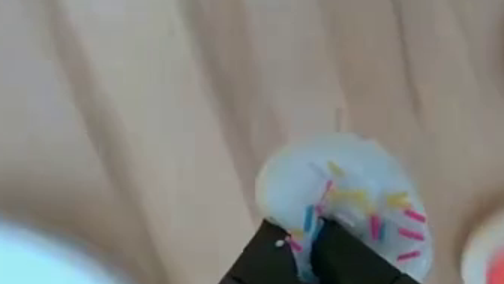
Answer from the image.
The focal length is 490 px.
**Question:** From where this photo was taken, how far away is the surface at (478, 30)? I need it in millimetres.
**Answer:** 174 mm

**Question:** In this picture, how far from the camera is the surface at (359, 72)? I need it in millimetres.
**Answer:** 179 mm

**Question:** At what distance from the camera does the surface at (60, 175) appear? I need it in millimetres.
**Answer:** 192 mm

